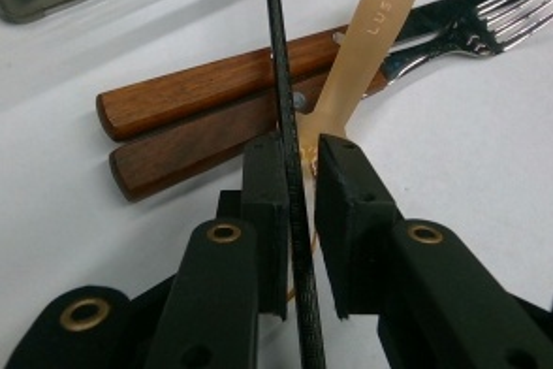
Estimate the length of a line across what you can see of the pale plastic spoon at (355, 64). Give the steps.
Real span ≈ 1.3 cm
Edge pixels: (337, 55), (374, 74)
Apparent span = √((374 - 337)² + (74 - 55)²) = 42 px
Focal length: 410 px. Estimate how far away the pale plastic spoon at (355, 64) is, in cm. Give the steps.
Distance from the camera = focal length × real span / apparent span = 410 × 1.3 / 42 = 12.7 cm
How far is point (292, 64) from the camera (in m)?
0.141
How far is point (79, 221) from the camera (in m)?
0.120
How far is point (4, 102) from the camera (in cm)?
13.5
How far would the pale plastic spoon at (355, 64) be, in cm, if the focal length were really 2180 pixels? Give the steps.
Distance from the camera = focal length × real span / apparent span = 2180 × 1.3 / 42 = 67.5 cm
